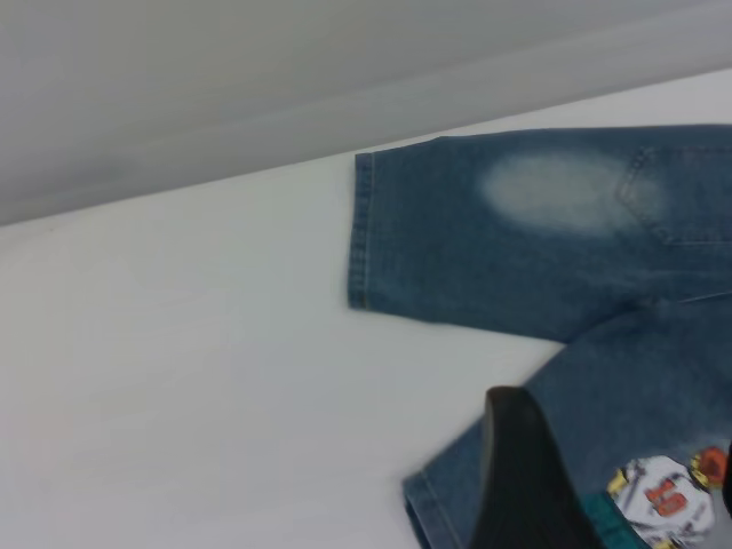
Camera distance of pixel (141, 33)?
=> approx. 62.7 centimetres
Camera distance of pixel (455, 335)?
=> approx. 56.8 centimetres
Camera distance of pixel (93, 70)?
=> approx. 64.4 centimetres
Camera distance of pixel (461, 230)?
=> approx. 62.4 centimetres
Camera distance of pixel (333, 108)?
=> approx. 73.6 centimetres
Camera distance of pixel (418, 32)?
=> approx. 69.1 centimetres
